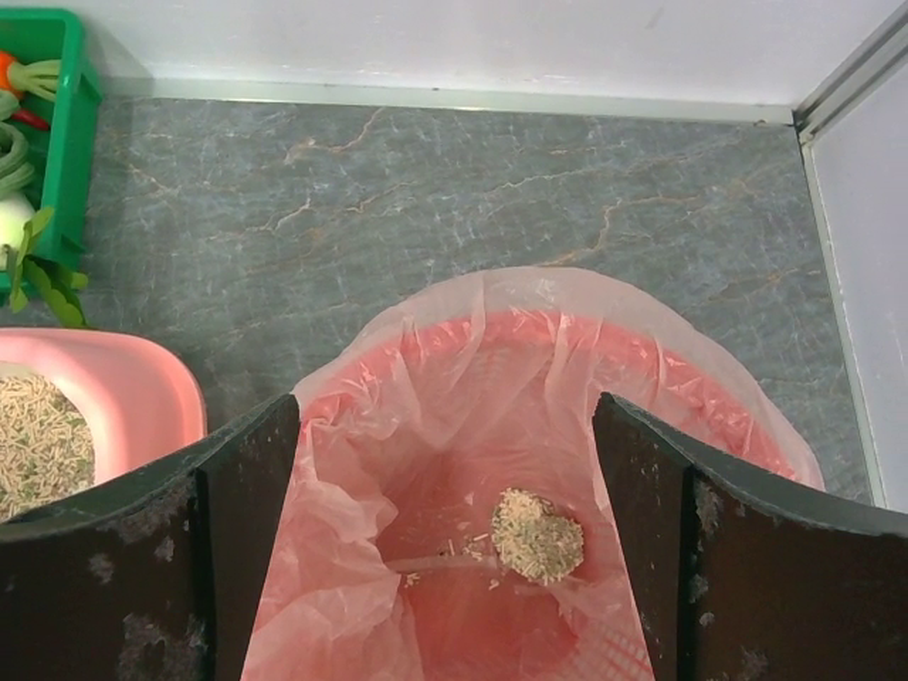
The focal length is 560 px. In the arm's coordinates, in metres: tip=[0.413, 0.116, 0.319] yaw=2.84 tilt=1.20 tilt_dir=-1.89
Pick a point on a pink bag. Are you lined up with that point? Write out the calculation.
Pink bag: pixel (468, 355)
Going straight down, the gripper lands at: (422, 479)
Gap right in the picture: about 0.017 m
Gap up in the picture: about 0.041 m
Picture right, in the arm's axes = (cos(yaw), sin(yaw)) = (cos(2.84), sin(2.84)) = (-0.955, 0.297)
Picture up, in the arm's axes = (-sin(yaw), cos(yaw)) = (-0.297, -0.955)
Move = gap right * picture right + gap up * picture up = 0.017 * (-0.955, 0.297) + 0.041 * (-0.297, -0.955) = (-0.028, -0.034) m
Target = tip + move = (0.413, 0.116) + (-0.028, -0.034) = (0.385, 0.082) m
Distance to move = sqrt((-0.028)^2 + (-0.034)^2) = 0.044 m
Lined up (within 0.02 m)? 0.044 >= 0.02, so no
